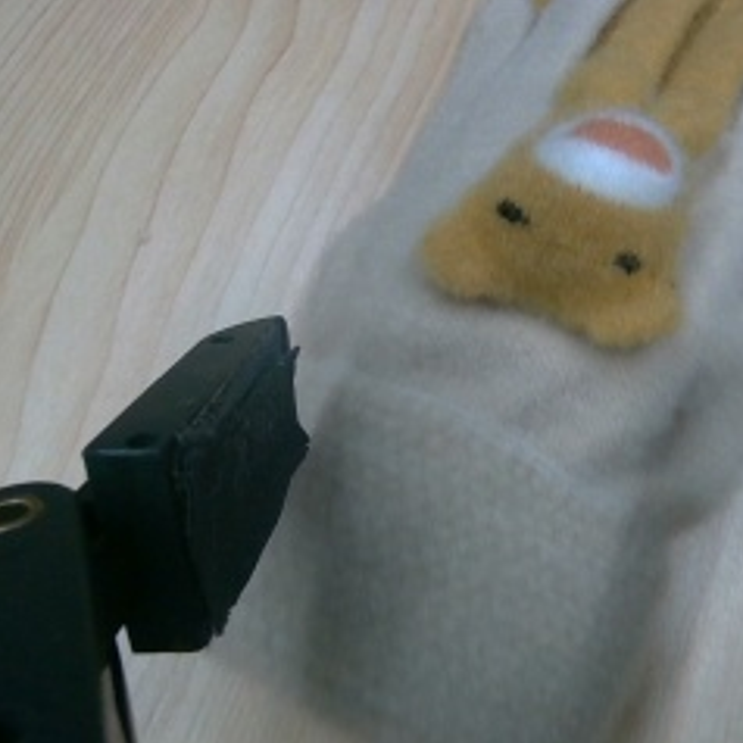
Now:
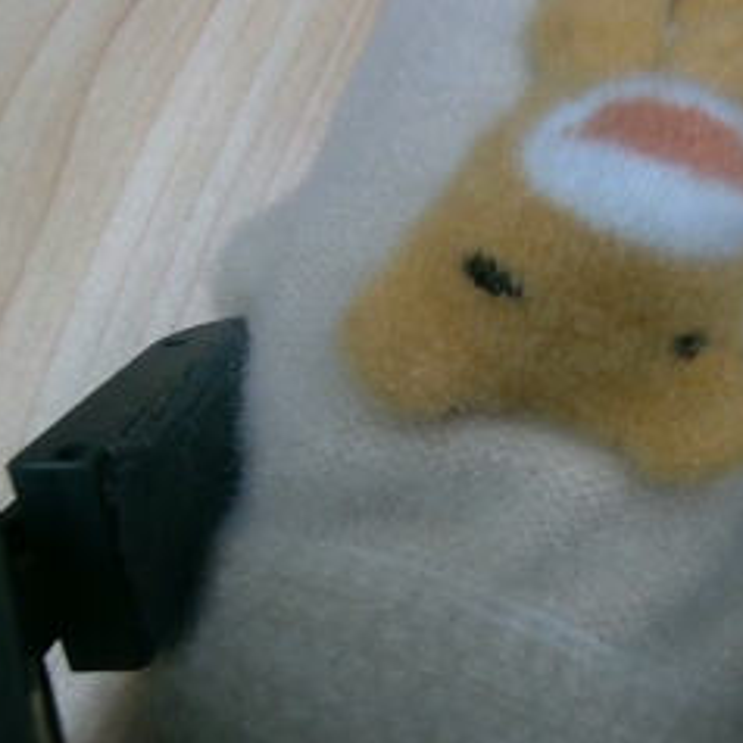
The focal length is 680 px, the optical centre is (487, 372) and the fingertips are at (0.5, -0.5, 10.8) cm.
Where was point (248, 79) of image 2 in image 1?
[360, 118]
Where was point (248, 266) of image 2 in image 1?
[356, 237]
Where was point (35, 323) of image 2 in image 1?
[208, 280]
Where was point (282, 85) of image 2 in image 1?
[385, 124]
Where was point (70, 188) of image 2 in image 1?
[232, 189]
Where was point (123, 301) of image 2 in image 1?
[268, 269]
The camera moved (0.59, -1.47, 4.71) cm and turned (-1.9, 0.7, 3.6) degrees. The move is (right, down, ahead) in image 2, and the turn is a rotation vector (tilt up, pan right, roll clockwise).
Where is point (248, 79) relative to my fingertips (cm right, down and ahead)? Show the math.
Match in image 1: (360, 118)
Lens distortion: small
Without the rotation = (360, 118) rotated by (1.9, -0.7, -3.6) degrees = (333, 100)
Disparity in x = 333 - 248 = 85 px
Pixels from centre = 333 - 487 = -154 px
Depth = (focal length * move right - pixels from centre * move ahead) / disparity = (680 * 0.59 - (-154) * 4.71) / 85 = (401.2 - (-725.34)) / 85 = 1126.54 / 85 = 13.3 cm
Right of the camera = (x - centre x) * depth / focal length = (248 - 487) * 13.3 / 680 = -4.7 cm
Down from the camera = (y - centre y) * depth / focal length = (79 - 372) * 13.3 / 680 = -5.7 cm
From the fingertips = (right, down, depth) - fingertips = (-4.7, -5.7, 13.3) - (0.5, -0.5, 10.8) = (-5.2, -5.2, 2.5) cm
Between the fingers? no
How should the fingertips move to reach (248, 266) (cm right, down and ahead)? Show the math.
Match in image 1: (356, 237)
Lens distortion: small
Without the rotation = (356, 237) rotated by (1.9, -0.7, -3.6) degrees = (337, 222)
Disparity in x = 337 - 248 = 89 px
Pixels from centre = 337 - 487 = -150 px
Depth = (focal length * move right - pixels from centre * move ahead) / disparity = (680 * 0.59 - (-150) * 4.71) / 89 = (401.2 - (-706.5)) / 89 = 1107.7 / 89 = 12.4 cm
Right of the camera = (x - centre x) * depth / focal length = (248 - 487) * 12.4 / 680 = -4.4 cm
Down from the camera = (y - centre y) * depth / focal length = (266 - 372) * 12.4 / 680 = -1.9 cm
From the fingertips = (right, down, depth) - fingertips = (-4.4, -1.9, 12.4) - (0.5, -0.5, 10.8) = (-4.9, -1.4, 1.6) cm
Between the fingers? no
